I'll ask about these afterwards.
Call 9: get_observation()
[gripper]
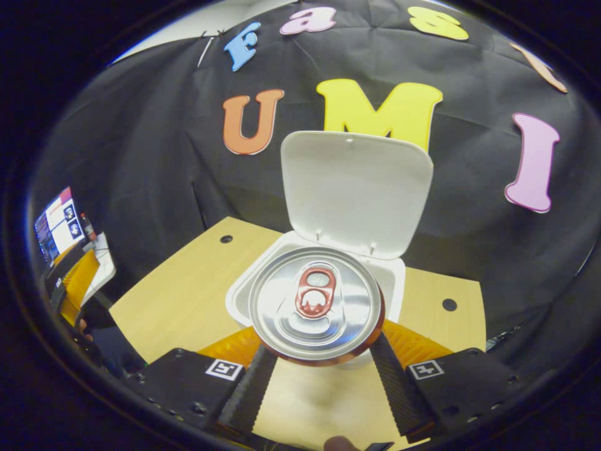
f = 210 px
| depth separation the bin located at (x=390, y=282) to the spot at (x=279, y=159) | 40.2 centimetres. |
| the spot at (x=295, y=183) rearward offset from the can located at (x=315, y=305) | 18.6 centimetres. |
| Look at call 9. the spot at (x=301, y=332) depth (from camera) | 8.6 centimetres. |
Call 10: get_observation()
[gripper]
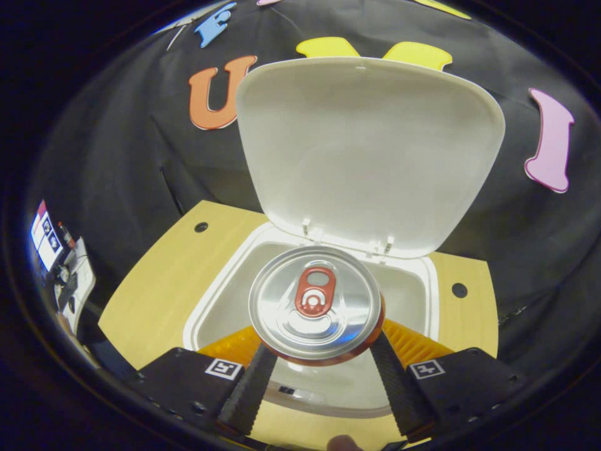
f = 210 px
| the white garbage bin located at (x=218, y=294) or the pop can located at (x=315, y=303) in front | The pop can. |
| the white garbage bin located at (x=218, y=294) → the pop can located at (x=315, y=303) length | 10.9 centimetres. |
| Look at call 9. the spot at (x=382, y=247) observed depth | 27.4 centimetres. |
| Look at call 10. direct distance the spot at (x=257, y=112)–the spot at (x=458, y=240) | 59.0 centimetres. |
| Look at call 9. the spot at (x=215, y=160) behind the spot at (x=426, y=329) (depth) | 44.3 centimetres. |
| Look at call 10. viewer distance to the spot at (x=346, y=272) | 10.0 centimetres. |
